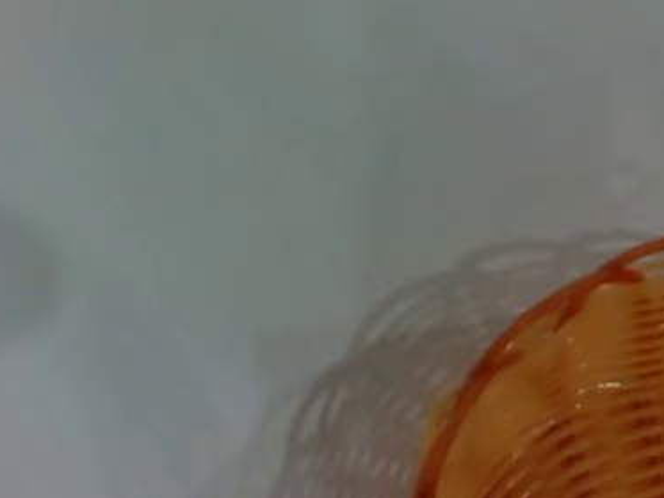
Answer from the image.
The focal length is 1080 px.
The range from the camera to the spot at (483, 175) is 11.2 inches.
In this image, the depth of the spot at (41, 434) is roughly 9.2 inches.
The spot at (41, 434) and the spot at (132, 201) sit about 2.3 inches from each other.
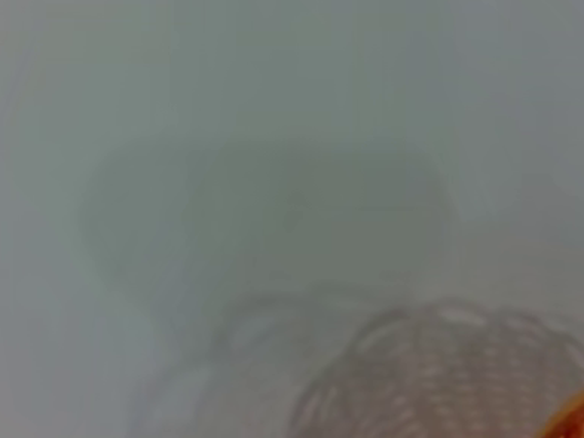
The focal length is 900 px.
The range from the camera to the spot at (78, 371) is 8.5 inches.
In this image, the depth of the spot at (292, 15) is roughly 11.3 inches.
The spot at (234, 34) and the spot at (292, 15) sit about 1.0 inches from each other.
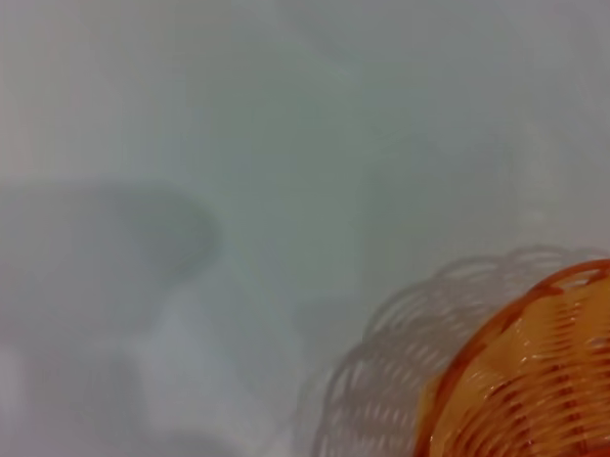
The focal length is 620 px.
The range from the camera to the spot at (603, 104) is 10.9 inches.
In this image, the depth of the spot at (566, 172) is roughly 10.4 inches.
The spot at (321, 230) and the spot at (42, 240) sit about 3.8 inches from each other.
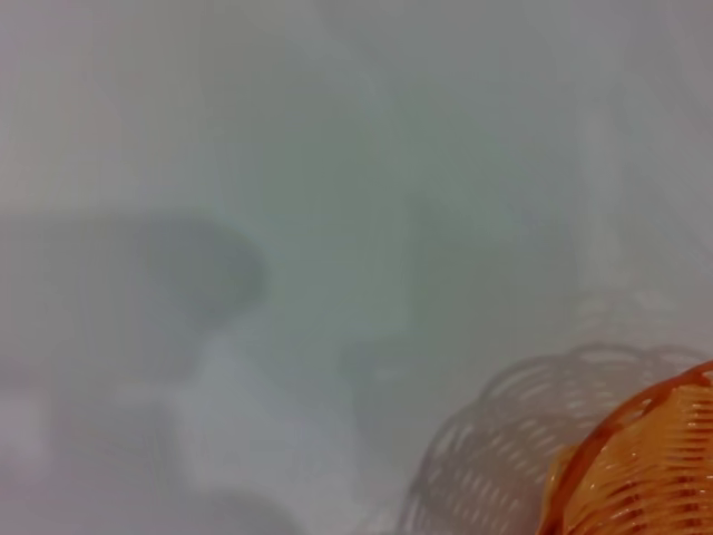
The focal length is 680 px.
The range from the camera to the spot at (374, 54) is 9.6 inches.
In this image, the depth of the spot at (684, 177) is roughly 10.4 inches.
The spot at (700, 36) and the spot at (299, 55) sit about 6.5 inches from each other.
